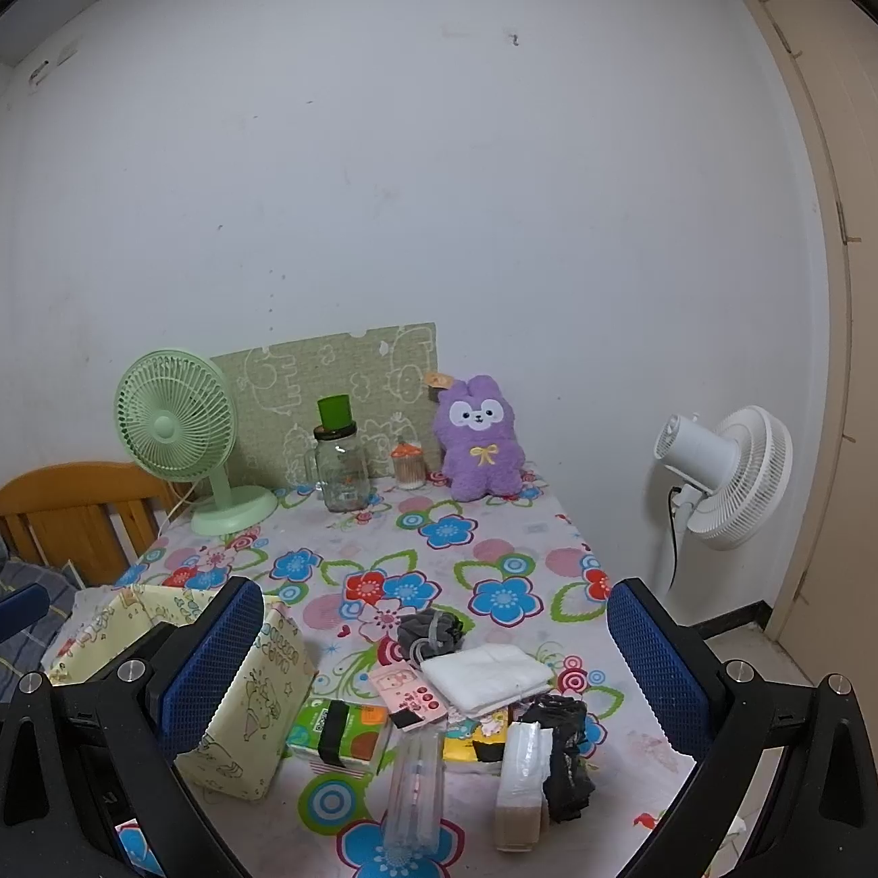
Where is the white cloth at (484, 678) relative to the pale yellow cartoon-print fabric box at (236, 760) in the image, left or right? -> right
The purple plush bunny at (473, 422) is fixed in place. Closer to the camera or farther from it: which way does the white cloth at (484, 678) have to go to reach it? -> farther
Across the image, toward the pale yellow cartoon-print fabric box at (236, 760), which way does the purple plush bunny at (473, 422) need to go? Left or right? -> left
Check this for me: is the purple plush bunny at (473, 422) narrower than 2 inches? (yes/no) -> no
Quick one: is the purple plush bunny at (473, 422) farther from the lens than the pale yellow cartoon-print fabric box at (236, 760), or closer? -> farther
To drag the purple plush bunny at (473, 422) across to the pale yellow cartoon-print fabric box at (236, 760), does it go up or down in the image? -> down
